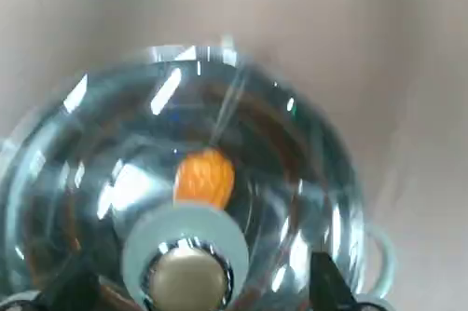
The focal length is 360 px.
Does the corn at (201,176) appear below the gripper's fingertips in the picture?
no
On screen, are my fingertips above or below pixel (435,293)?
above
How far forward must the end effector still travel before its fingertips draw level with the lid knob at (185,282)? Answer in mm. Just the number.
12
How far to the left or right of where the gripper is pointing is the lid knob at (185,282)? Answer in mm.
left by 11
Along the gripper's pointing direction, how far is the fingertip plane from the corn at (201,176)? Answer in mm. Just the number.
120
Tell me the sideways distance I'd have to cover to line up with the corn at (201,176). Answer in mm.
left by 12
